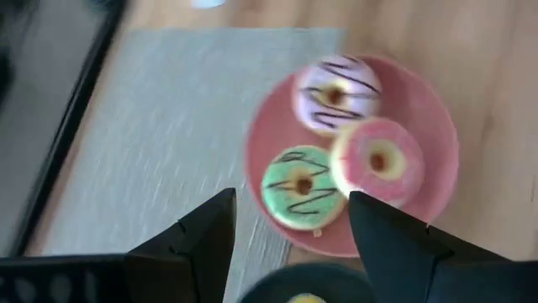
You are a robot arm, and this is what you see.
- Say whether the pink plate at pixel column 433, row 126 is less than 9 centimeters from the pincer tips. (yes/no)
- no
